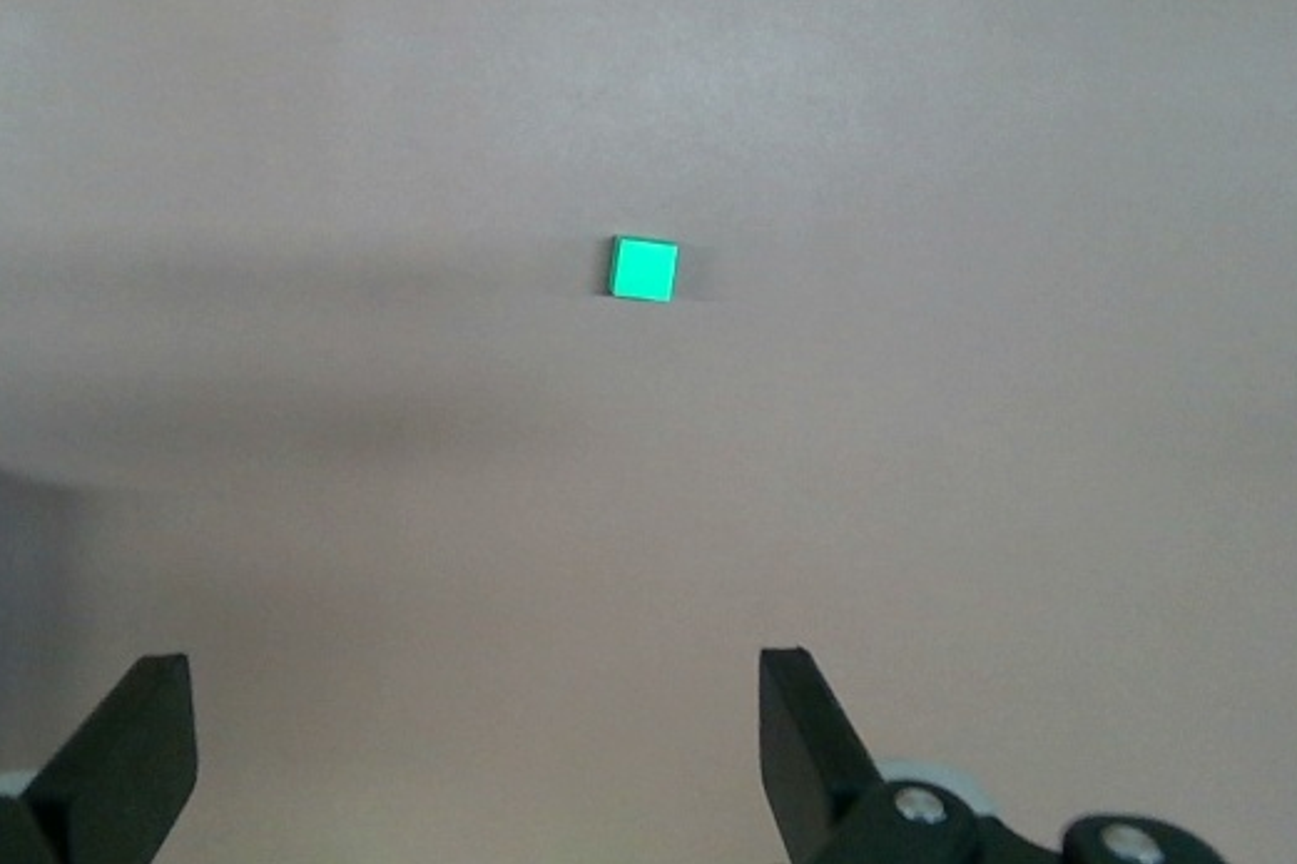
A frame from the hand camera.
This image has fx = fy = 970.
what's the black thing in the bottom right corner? it's one of the gripper's fingers, with round metal screws or pins on it.
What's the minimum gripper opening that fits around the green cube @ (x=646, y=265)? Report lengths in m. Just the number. 0.039
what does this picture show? it shows a bright green cube on a plain grey surface, with a black gripper's open fingers at the bottom edge.
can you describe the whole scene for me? a small bright green cube sits alone on a plain greyish surface. two black gripper fingers poke in from the bottom of the view, spread apart. there are some soft shadows over on the left side.
